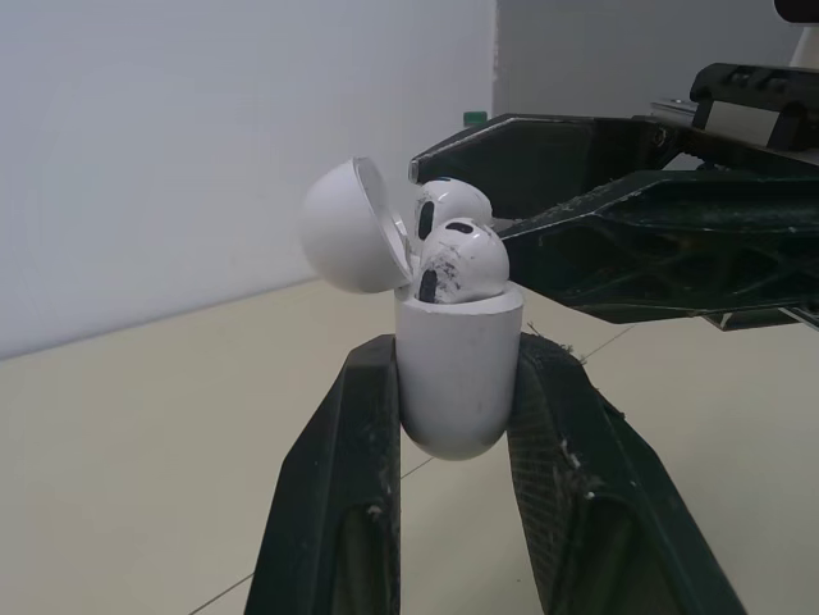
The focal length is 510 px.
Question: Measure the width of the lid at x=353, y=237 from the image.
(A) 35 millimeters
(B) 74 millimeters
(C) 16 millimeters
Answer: C

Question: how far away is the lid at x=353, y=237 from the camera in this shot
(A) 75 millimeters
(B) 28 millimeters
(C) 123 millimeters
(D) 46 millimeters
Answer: A

